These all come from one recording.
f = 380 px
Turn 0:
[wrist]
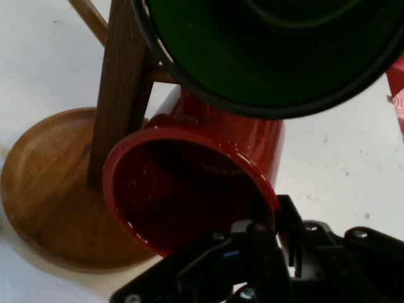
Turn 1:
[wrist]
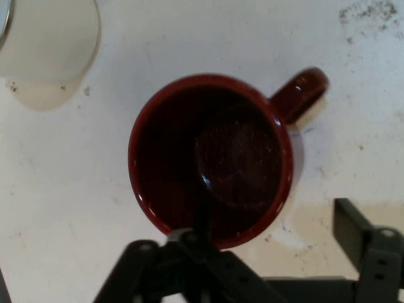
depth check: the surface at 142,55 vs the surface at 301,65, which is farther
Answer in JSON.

{"estimate": "surface at 142,55"}

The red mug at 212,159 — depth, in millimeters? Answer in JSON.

{"estimate_mm": 289}

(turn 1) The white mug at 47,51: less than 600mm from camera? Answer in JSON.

{"estimate": true}

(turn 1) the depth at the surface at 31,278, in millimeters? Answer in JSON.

{"estimate_mm": 389}

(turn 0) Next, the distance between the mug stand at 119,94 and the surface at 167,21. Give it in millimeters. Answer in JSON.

{"estimate_mm": 83}

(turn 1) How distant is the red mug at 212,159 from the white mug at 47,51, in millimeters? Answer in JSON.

{"estimate_mm": 150}

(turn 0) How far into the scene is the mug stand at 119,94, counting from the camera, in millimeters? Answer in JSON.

{"estimate_mm": 217}

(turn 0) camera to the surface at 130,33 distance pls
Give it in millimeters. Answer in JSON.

{"estimate_mm": 187}

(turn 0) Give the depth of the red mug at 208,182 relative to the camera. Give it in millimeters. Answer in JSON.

{"estimate_mm": 246}

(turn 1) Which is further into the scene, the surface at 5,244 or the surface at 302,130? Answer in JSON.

{"estimate": "surface at 5,244"}

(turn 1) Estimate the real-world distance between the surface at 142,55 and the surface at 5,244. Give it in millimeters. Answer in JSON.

{"estimate_mm": 247}

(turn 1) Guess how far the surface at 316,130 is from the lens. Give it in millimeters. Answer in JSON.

{"estimate_mm": 274}

